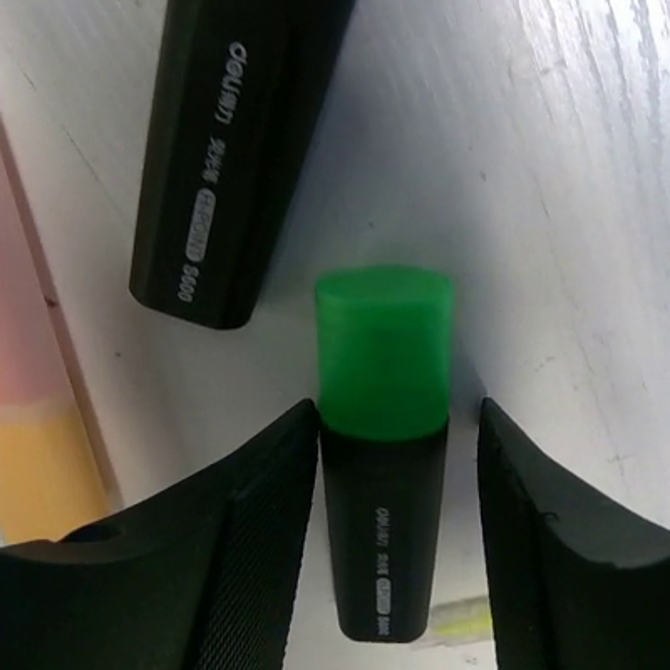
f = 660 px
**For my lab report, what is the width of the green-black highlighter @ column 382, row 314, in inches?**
1.0 in

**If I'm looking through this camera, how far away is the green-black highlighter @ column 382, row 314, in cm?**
11.7 cm

